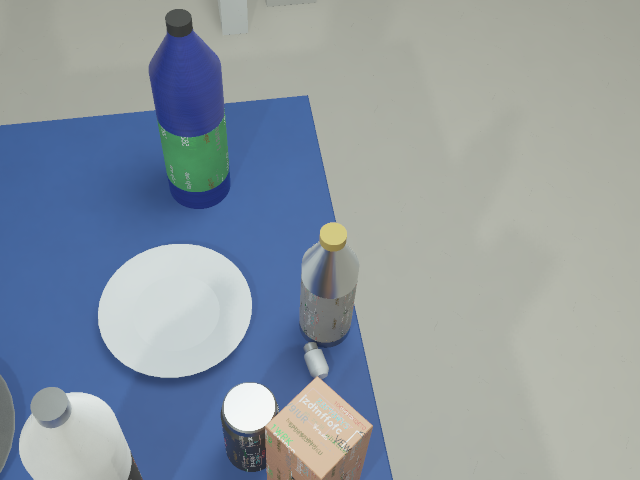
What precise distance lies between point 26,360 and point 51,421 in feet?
1.286

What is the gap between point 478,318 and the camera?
6.223 feet

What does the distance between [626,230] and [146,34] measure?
55.23 inches

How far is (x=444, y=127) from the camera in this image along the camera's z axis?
2.214m

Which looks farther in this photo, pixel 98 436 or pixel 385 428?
pixel 385 428

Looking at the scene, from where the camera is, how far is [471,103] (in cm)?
226.6

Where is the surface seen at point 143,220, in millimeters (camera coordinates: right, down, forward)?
(-247, -27, 1166)

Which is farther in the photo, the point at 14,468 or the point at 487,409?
the point at 487,409

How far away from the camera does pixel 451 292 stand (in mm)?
1932

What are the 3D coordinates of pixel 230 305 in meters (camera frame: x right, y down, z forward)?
(-0.117, 0.085, 1.085)

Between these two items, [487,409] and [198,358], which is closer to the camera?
[198,358]

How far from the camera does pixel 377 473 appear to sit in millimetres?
980

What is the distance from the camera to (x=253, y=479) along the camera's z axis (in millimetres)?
970

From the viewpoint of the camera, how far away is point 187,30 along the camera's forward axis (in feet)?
3.111

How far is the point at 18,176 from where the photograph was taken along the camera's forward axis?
120.0cm

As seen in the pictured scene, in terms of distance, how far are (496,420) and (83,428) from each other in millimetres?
1216

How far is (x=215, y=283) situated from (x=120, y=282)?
12.4 centimetres
